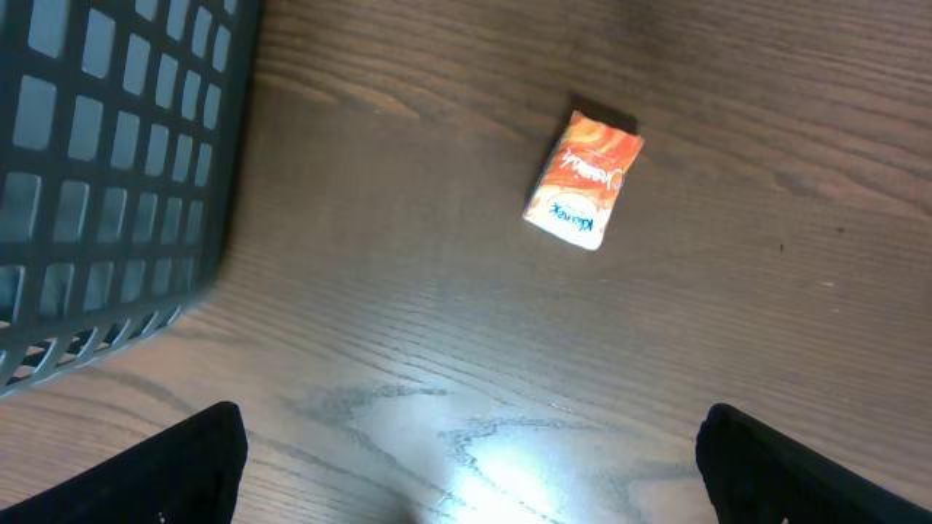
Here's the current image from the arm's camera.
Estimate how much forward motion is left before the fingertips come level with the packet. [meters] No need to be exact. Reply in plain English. Along the tool axis, the packet sits beyond the tool tip by 0.20 meters.
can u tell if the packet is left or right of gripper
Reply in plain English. The packet lies to the gripper's right.
